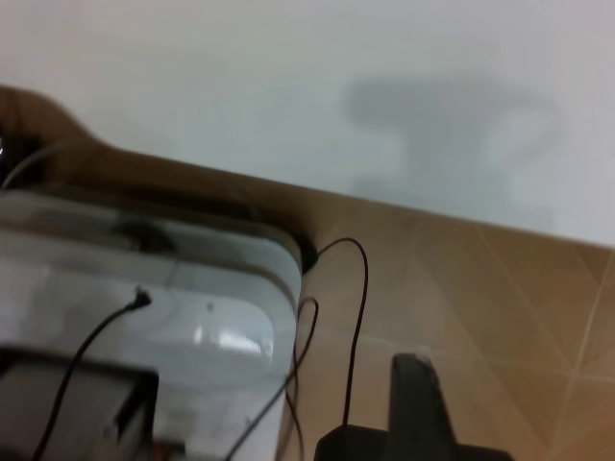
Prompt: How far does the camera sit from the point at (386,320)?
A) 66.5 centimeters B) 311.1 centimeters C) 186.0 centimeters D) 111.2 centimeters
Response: D

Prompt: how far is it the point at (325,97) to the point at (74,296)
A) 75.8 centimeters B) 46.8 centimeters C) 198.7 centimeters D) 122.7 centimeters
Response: B

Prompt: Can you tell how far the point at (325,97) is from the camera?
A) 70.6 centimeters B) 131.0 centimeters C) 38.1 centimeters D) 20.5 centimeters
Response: C

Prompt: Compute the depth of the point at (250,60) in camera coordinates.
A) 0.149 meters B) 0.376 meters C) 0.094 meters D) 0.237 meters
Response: B

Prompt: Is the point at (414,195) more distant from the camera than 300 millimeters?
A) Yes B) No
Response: A

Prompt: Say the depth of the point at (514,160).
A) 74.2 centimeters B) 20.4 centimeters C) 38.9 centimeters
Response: C

